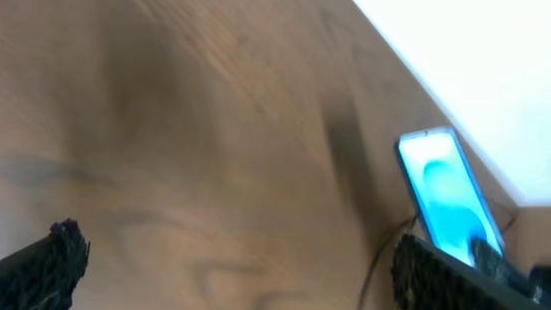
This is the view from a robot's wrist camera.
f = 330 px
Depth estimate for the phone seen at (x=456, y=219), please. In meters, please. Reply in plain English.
0.320m.
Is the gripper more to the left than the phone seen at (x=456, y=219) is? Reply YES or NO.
YES
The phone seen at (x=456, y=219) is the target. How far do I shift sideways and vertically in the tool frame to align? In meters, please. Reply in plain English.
Shift 0.214m right and 0.142m down.
